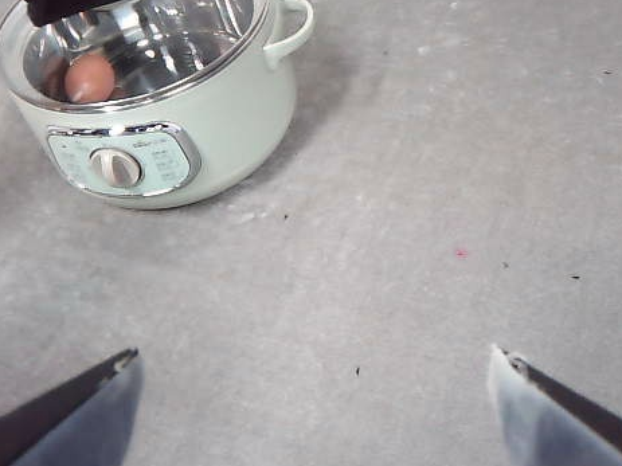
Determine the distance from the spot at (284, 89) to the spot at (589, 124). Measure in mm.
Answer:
281
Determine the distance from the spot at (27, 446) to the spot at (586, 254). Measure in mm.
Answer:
467
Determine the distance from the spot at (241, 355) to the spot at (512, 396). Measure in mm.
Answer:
371
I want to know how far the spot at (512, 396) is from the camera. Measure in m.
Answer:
0.119
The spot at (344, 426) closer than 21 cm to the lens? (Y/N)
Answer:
N
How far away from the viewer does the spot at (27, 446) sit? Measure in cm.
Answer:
8.6
